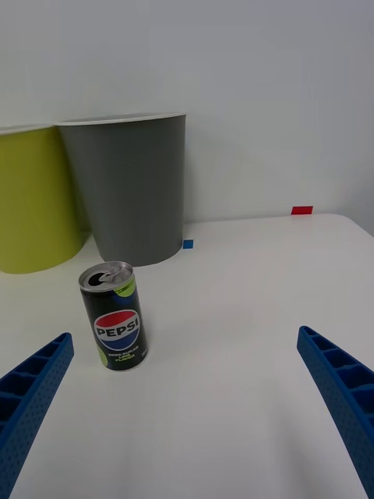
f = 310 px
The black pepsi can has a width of 5 cm.
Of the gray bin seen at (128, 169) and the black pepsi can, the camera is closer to the black pepsi can.
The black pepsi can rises 10 cm from the tabletop.
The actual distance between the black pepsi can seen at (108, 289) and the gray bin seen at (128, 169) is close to 22 cm.
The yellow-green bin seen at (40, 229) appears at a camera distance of 50 cm.
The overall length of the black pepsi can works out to 11 cm.
